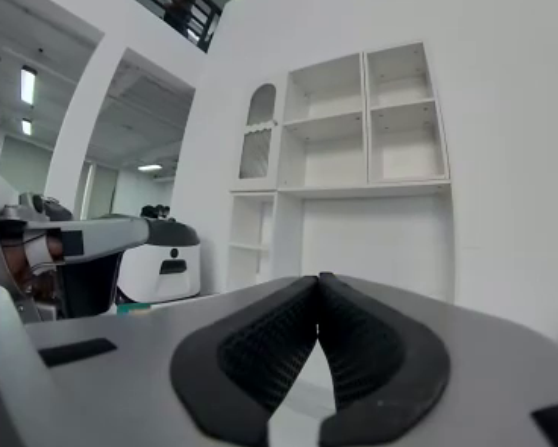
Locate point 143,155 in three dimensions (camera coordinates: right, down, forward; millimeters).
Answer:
(-3283, -1452, 5028)

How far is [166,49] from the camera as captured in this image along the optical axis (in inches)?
63.75

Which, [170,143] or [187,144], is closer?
[187,144]

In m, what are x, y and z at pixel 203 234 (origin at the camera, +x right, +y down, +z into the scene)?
(-0.513, 0.082, 1.600)

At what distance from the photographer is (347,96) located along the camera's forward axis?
1040 mm

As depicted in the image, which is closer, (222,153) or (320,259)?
(320,259)

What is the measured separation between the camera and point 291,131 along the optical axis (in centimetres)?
103.6

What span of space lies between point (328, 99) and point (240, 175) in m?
0.64

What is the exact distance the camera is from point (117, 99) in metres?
2.30

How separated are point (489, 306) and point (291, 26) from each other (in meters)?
2.04

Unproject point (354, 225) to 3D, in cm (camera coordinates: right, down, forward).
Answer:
(34.0, 1.5, 102.4)

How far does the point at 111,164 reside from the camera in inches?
227.15

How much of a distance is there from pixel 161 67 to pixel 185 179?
103.6cm

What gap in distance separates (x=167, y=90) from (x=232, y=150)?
54.73 inches

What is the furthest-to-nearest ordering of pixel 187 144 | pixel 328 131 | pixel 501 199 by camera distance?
pixel 187 144, pixel 328 131, pixel 501 199

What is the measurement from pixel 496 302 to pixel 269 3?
8.767ft

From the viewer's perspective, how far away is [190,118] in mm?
1901

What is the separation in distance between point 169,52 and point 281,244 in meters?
2.01

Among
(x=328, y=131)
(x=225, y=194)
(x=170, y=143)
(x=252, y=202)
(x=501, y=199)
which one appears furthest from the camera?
(x=170, y=143)

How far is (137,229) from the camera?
194 mm

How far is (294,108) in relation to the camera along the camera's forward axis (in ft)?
3.48

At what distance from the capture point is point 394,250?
914 mm

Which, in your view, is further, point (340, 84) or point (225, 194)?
point (225, 194)
